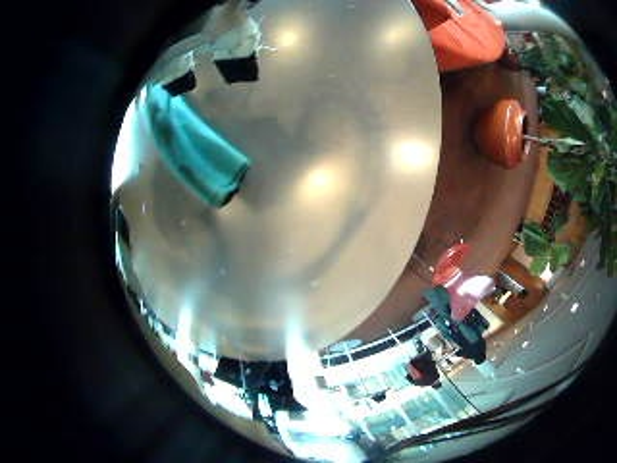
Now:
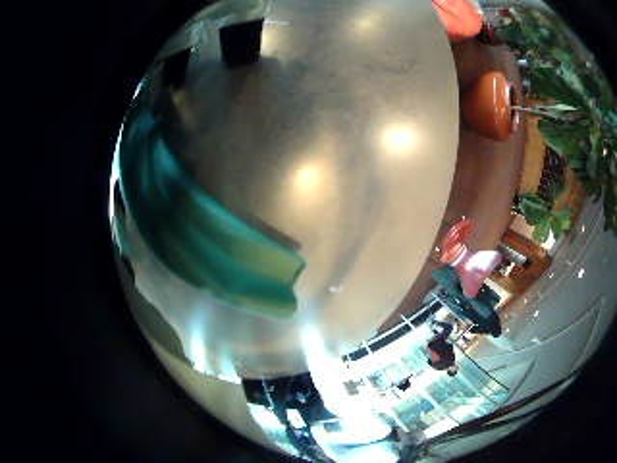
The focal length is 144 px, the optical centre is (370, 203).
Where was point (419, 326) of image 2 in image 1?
[404, 342]
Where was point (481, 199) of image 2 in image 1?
[483, 224]
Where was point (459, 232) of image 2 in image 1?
[456, 254]
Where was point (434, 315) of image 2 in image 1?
[422, 334]
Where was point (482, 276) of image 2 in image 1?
[474, 301]
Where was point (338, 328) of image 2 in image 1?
[316, 321]
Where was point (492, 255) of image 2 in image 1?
[486, 281]
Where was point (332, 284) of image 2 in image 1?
[314, 279]
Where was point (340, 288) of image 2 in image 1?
[321, 284]
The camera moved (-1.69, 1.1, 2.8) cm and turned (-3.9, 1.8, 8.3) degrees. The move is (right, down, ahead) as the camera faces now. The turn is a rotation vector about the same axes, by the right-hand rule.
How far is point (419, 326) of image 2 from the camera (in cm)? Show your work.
Same point in image 1: (404, 342)
Lens distortion: too large to triangulate
Estimated depth: about 242.6 cm
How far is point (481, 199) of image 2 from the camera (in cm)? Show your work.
Same point in image 1: (483, 224)
Lens distortion: too large to triangulate
Estimated depth: about 193.2 cm
